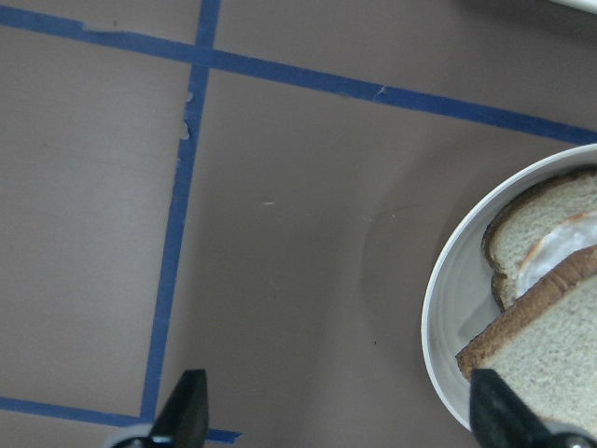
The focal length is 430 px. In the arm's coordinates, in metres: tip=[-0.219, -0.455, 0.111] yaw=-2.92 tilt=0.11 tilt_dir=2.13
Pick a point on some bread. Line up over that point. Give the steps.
Bread: at (539, 344)
Spot straight below the gripper: (315, 278)
Error right in the image ≈ 0.122 m
Error up in the image ≈ -0.029 m
Image right, in the arm's axes = (cos(yaw), sin(yaw)) = (cos(-2.92), sin(-2.92)) = (-0.976, -0.220)
Image up, in the arm's axes = (-sin(yaw), cos(yaw)) = (0.220, -0.976)
Move = error right × image right + error up × image up = 0.122 × (-0.976, -0.220) + (-0.029) × (0.220, -0.976) = (-0.125, 0.001) m
New position = tip + move = (-0.219, -0.455) + (-0.125, 0.001) = (-0.344, -0.454) m
Distance to move = √((-0.125)² + 0.001²) = 0.125 m
Already lined up (within 0.02 m)? 0.125 ≥ 0.02, so no
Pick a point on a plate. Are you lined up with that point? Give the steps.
Plate: at (459, 305)
Spot straight below the gripper: (315, 278)
Error right in the image ≈ 0.088 m
Error up in the image ≈ -0.018 m
Image right, in the arm's axes = (cos(yaw), sin(yaw)) = (cos(-2.92), sin(-2.92)) = (-0.976, -0.220)
Image up, in the arm's axes = (-sin(yaw), cos(yaw)) = (0.220, -0.976)
Move = error right × image right + error up × image up = 0.088 × (-0.976, -0.220) + (-0.018) × (0.220, -0.976) = (-0.090, -0.002) m
New position = tip + move = (-0.219, -0.455) + (-0.090, -0.002) = (-0.309, -0.457) m
Distance to move = √((-0.090)² + (-0.002)²) = 0.090 m
Lined up (within 0.02 m)? 0.090 ≥ 0.02, so no
